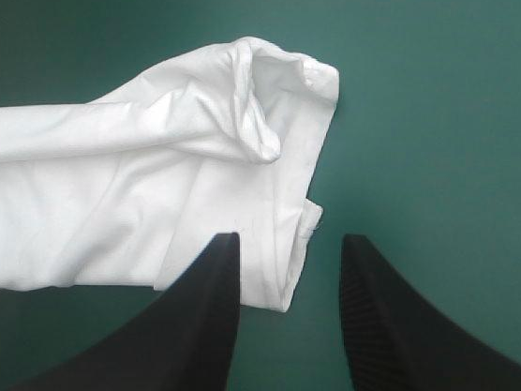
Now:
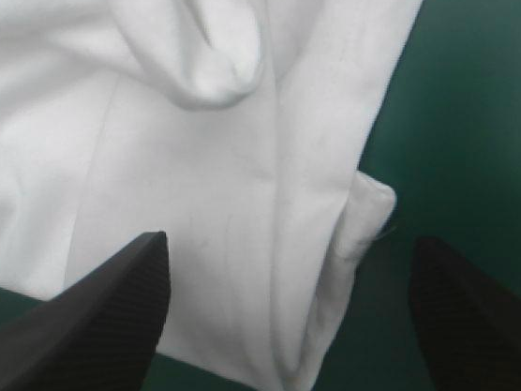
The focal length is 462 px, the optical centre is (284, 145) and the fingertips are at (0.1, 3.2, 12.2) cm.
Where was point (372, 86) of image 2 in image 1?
[309, 164]
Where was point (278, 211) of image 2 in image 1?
[274, 215]
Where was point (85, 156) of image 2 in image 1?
[179, 197]
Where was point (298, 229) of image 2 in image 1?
[281, 224]
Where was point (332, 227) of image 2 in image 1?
[296, 223]
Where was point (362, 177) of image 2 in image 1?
[308, 201]
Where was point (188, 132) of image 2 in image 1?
[236, 181]
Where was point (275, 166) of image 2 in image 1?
[272, 195]
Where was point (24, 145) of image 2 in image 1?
[148, 193]
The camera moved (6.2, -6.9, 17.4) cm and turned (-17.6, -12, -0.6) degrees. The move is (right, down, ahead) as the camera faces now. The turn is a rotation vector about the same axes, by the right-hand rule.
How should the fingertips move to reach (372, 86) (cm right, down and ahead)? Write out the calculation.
In image 1: (309, 164)
Lens distortion: small
Corrected for the turn = (309, 164) rotated by (17.6, 12, 0.6) degrees = (413, 17)
Shift in y = 17 − 86 = -69 px
Pixels from centre = 17 − 145 = -128 px
Depth = (focal length × move down − pixels from centre × move ahead) ÷ shift = (462 × (-6.9) − (-128) × 17.4) ÷ (-69) = (-3187.8 − (-2227.2)) ÷ (-69) = -960.6 ÷ (-69) = 13.9 cm
Right of the camera = (x − centre x) × depth ÷ focal length = (372 − 284) × 13.9 ÷ 462 = 2.6 cm
Down from the camera = (y − centre y) × depth ÷ focal length = (86 − 145) × 13.9 ÷ 462 = -1.8 cm
Offset = (right, down, depth) − fingertips = (2.6, -1.8, 13.9) − (0.1, 3.2, 12.2) = (2.5, -5.0, 1.7) cm
Would the fingertips close on that exact spot? no
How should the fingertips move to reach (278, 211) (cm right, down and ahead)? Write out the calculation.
In image 1: (274, 215)
Lens distortion: small
Corrected for the turn = (274, 215) rotated by (17.6, 12, 0.6) degrees = (373, 72)
Shift in y = 72 − 211 = -139 px
Pixels from centre = 72 − 145 = -73 px
Depth = (focal length × move down − pixels from centre × move ahead) ÷ shift = (462 × (-6.9) − (-73) × 17.4) ÷ (-139) = (-3187.8 − (-1270.2)) ÷ (-139) = -1917.6 ÷ (-139) = 13.8 cm
Right of the camera = (x − centre x) × depth ÷ focal length = (278 − 284) × 13.8 ÷ 462 = -0.2 cm
Down from the camera = (y − centre y) × depth ÷ focal length = (211 − 145) × 13.8 ÷ 462 = 2.0 cm
Offset = (right, down, depth) − fingertips = (-0.2, 2.0, 13.8) − (0.1, 3.2, 12.2) = (-0.3, -1.2, 1.6) cm
Would the fingertips close on that exact spot? no
